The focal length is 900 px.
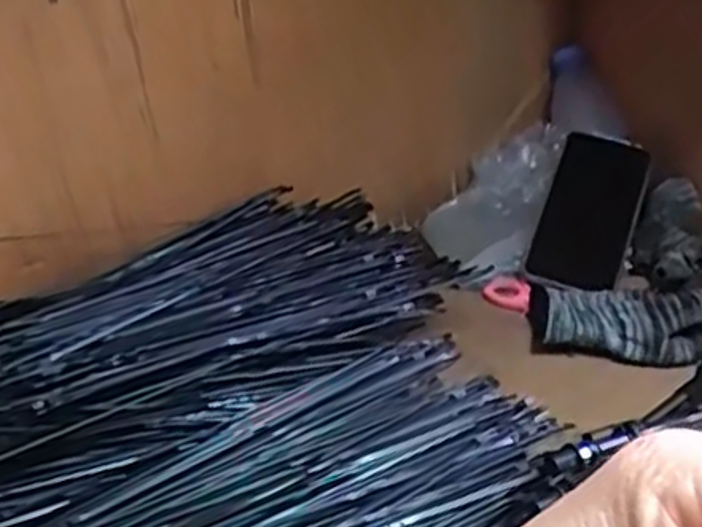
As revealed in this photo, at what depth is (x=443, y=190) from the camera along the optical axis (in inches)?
34.88

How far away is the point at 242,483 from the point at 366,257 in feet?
0.655

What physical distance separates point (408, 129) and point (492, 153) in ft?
0.346

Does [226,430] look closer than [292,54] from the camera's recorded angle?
Yes

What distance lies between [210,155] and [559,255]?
302 millimetres

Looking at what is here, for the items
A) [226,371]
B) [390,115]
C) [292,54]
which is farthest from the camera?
[390,115]

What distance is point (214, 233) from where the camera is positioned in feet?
2.197

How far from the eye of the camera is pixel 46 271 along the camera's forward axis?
2.260 feet

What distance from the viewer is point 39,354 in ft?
1.782

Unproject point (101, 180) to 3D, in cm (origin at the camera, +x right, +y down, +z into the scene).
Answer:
(-19.2, -6.4, 67.9)

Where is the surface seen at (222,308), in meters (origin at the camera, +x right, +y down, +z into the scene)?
(-0.086, 0.030, 0.597)

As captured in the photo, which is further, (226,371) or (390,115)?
(390,115)

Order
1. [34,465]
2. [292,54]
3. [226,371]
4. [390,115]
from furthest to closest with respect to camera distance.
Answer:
[390,115]
[292,54]
[226,371]
[34,465]

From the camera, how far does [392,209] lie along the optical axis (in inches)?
33.88

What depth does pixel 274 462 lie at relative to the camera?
0.528 metres

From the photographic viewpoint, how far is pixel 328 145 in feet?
2.527

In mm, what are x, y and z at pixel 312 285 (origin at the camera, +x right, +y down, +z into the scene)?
(-27, 15, 621)

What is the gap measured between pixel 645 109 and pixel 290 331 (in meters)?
0.395

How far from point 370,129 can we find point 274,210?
0.142 m

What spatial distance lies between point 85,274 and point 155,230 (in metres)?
0.069

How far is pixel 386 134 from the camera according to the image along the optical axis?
0.802m

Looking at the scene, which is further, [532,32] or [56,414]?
[532,32]

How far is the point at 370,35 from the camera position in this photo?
728mm
